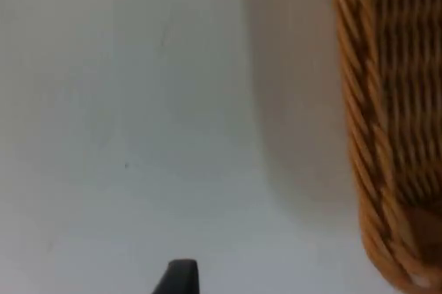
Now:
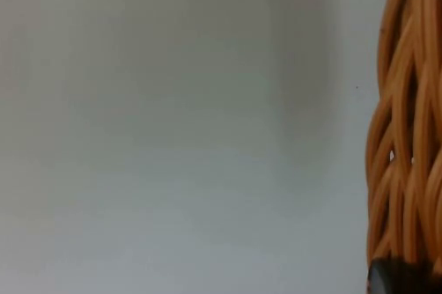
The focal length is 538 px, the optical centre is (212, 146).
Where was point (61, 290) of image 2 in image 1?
out of view
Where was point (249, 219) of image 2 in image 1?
out of view
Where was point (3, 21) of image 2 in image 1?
out of view
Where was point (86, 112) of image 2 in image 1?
out of view
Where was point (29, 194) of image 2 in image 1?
out of view
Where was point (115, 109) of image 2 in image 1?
out of view
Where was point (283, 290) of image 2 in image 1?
out of view
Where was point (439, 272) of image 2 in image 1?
on the gripper
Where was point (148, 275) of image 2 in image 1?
out of view
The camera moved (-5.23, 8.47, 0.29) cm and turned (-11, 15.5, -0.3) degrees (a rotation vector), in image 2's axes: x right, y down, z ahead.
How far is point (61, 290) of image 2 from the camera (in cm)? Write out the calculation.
In image 1: out of view, so can't triangulate
Depth by eye ~ 26.3 cm
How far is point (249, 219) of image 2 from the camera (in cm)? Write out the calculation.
In image 1: out of view, so can't triangulate
Depth by eye ~ 30.5 cm
